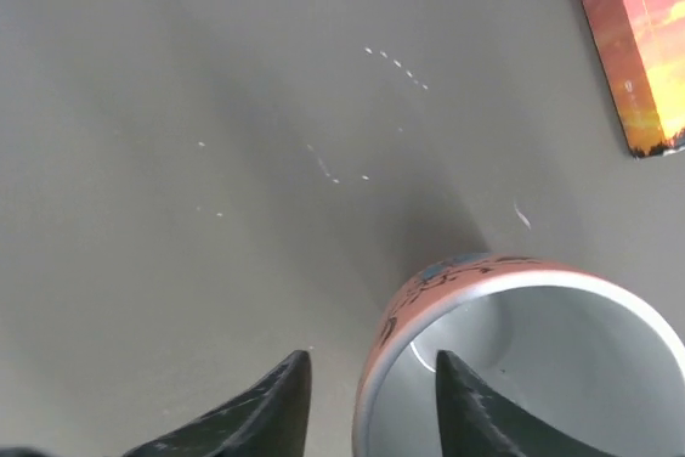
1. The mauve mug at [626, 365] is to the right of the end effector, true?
yep
